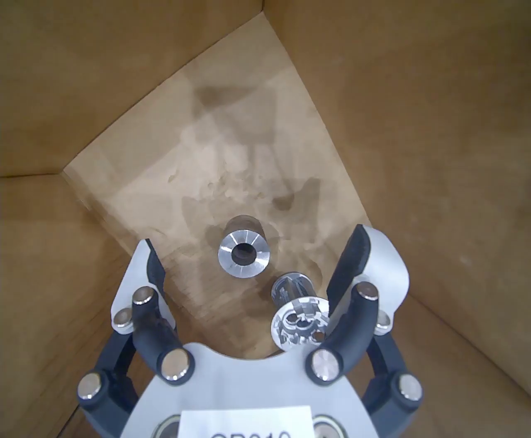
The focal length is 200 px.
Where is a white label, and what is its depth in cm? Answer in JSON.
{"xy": [247, 421], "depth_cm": 5.3}
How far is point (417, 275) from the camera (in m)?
0.171
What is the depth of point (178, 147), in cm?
17.6
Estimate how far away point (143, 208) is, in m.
0.190
